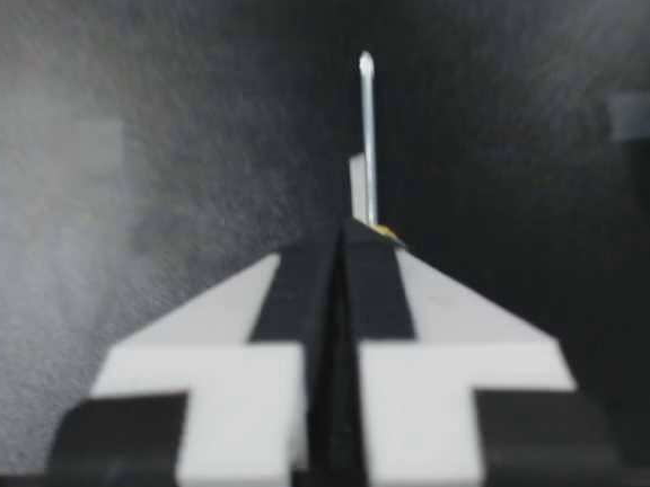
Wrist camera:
Where along the depth axis is the shaft at pixel (367, 132), counting from the camera in cm? A rough figure will do. Number only.
29
Depth reading at the point at (377, 74) in cm? A rough figure will do. Number only.
29
Can you measure the point at (486, 70) to the shaft at pixel (367, 132) in cm? A rough figure will do. Number only.
6
What's the depth to the point at (198, 89) in cm? A rough figure will do. Number only.
30
what is distance of the point at (96, 59) to the camera
Use cm. A rough figure will do. Number only.
30
what depth is the point at (51, 297) at
Use cm. A rough figure will do. Number only.
29
Where along the depth axis is the point at (486, 70), counting from the camera in cm? A rough figure will do. Number only.
29
please estimate depth for the point at (367, 95)
Use cm. A rough figure will do. Number only.
29
